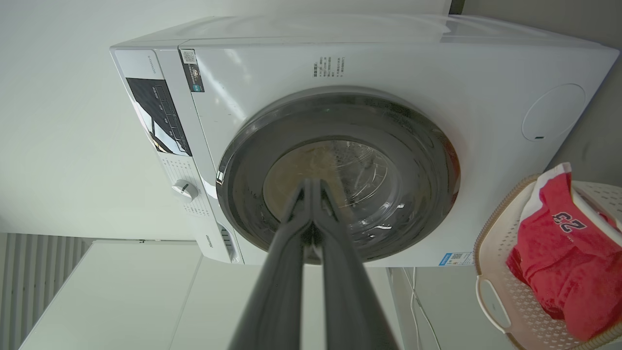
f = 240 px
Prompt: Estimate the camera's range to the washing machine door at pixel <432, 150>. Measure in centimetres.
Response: 40.4 centimetres

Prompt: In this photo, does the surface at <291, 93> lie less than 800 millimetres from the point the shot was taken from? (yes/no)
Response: Yes

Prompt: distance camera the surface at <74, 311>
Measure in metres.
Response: 1.248 metres

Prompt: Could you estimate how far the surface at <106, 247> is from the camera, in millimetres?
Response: 1585 millimetres

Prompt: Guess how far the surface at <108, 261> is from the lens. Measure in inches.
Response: 59.1 inches

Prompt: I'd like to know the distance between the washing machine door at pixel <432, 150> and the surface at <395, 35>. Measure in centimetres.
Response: 19.9 centimetres

